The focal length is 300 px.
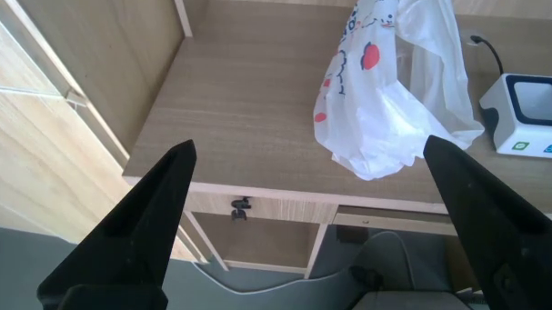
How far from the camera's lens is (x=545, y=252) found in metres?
0.070

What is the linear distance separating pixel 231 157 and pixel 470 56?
0.519m

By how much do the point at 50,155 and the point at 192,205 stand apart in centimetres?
24.9

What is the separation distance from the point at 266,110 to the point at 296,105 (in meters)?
0.051

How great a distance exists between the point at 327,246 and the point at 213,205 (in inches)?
27.39

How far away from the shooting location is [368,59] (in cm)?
32.2

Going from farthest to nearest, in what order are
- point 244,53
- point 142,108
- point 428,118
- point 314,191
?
point 244,53 > point 142,108 > point 314,191 > point 428,118

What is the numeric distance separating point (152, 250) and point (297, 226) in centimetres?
96.5

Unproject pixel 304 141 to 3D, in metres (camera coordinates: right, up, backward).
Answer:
(0.044, 0.021, -0.471)

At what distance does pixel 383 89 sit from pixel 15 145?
569 millimetres

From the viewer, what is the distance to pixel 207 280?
1041 mm

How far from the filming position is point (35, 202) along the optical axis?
28.90 inches

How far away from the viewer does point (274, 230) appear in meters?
1.011

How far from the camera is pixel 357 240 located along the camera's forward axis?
110.3cm

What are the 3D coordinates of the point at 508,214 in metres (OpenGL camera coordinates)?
(0.064, -0.016, -0.081)

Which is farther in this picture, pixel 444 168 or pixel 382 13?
pixel 382 13

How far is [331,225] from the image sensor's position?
1134 millimetres

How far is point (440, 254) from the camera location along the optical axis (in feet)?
3.518

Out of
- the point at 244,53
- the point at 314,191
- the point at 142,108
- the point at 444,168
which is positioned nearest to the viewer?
the point at 444,168

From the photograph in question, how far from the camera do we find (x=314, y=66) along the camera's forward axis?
0.572m

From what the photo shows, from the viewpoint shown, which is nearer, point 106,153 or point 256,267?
point 106,153

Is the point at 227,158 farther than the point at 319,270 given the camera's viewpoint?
No

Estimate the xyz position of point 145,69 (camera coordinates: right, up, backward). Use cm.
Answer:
(-21.9, 14.4, -51.1)
